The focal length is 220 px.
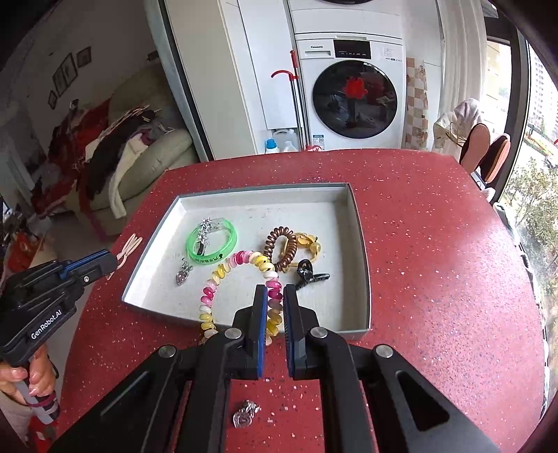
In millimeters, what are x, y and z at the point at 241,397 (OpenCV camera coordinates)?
(-31, 155, 166)

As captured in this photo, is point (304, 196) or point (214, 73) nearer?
point (304, 196)

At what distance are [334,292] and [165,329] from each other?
0.209m

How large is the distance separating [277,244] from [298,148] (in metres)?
1.159

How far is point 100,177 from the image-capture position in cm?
84.4

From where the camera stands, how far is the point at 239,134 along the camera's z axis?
3.256ft

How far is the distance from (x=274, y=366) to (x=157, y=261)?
0.230 m

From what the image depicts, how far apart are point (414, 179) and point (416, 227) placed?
5.03 inches

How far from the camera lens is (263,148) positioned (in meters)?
1.214

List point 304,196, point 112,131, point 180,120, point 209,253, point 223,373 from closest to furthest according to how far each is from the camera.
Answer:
1. point 223,373
2. point 209,253
3. point 304,196
4. point 112,131
5. point 180,120

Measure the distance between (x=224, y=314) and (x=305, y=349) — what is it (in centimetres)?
17.6

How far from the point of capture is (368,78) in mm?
829

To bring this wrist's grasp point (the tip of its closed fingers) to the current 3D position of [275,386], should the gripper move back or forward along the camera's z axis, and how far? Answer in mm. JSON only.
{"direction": "forward", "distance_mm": 40}

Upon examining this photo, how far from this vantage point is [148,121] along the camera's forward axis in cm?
96.3

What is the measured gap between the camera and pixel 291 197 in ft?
1.059

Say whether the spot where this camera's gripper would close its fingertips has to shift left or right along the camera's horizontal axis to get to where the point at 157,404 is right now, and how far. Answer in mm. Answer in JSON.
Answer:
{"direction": "left", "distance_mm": 33}

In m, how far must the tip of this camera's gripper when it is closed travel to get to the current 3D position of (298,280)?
0.113

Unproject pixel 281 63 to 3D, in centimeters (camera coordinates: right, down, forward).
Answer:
(4.7, -96.5, 89.6)

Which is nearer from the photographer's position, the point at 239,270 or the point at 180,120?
the point at 239,270

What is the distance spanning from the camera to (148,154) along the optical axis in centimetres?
85.1

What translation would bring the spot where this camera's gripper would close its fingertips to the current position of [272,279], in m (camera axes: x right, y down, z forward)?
(-0.001, -0.010, 0.002)

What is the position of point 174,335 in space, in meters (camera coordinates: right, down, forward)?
(-0.118, 0.117, 0.220)

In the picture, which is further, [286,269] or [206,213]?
[206,213]

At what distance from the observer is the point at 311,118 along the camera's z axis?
1104 millimetres

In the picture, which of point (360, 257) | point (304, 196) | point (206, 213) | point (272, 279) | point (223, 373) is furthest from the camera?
point (206, 213)

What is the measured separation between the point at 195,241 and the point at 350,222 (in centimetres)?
21.6

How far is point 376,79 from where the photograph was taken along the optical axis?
81.7 cm
